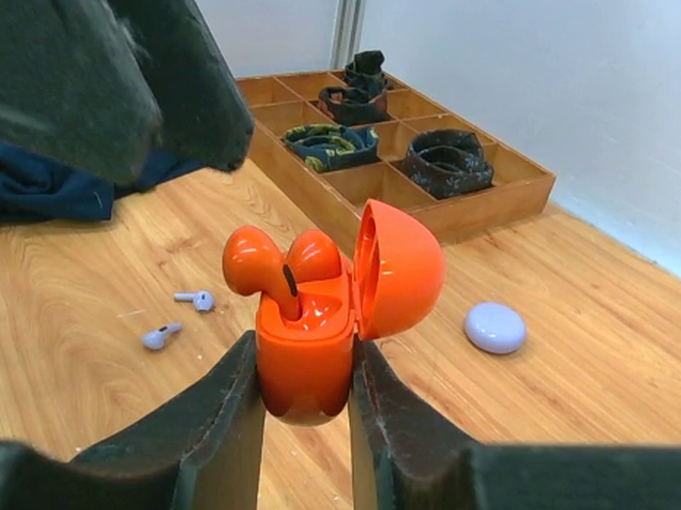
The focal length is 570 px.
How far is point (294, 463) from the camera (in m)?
0.356
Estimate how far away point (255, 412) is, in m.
0.120
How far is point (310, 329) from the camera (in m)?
0.113
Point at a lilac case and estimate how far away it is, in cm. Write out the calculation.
Pixel: (496, 328)
Edge pixels: (465, 328), (525, 328)
Size in pixels = 525 - 465 = 60 px
True size ≈ 4.8 cm
Depth = focal length · true size / size in pixels = 570 · 4.8 / 60 = 45.6 cm
